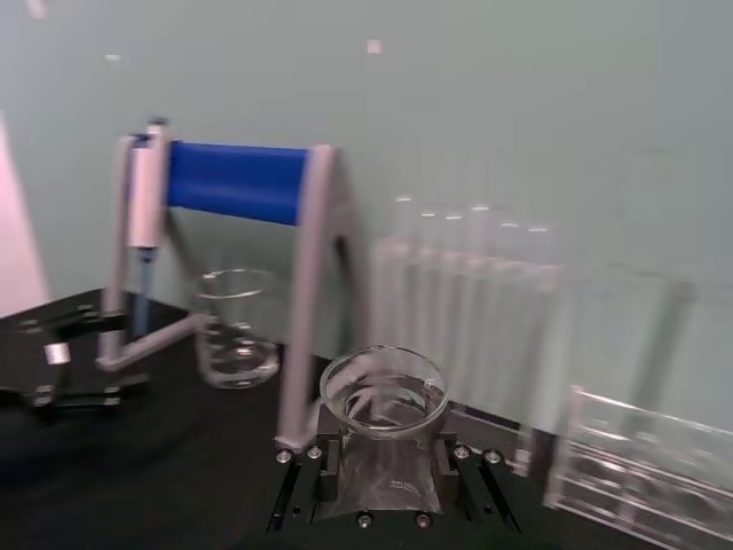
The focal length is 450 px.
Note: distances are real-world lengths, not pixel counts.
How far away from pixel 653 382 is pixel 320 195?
0.327 m

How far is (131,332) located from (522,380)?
1.644 ft

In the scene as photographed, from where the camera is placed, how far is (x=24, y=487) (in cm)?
37.4

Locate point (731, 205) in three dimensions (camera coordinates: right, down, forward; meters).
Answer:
(0.264, -0.050, 0.321)

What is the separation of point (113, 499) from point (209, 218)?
37.1cm

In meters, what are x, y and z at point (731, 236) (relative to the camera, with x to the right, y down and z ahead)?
(0.268, -0.028, 0.326)

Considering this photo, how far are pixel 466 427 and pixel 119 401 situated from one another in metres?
0.312

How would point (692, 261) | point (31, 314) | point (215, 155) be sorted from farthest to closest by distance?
point (31, 314) > point (215, 155) > point (692, 261)

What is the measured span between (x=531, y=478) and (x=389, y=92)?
14.78 inches

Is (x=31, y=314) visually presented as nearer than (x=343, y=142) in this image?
No

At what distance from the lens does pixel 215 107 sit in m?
0.557

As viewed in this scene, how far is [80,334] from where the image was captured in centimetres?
37.4

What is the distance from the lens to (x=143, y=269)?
1.619 ft

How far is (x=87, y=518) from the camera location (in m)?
0.345

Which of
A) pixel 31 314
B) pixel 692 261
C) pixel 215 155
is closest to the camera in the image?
pixel 692 261

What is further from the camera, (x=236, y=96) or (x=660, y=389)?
(x=236, y=96)

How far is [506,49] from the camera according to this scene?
1.204 ft

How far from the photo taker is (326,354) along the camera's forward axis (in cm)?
58.2

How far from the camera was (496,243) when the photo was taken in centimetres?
37.2

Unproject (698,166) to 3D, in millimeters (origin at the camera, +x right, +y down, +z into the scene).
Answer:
(243, -79, 324)

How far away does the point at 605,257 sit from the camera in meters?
0.376

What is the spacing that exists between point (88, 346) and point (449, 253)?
497 mm

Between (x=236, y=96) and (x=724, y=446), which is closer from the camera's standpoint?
(x=724, y=446)
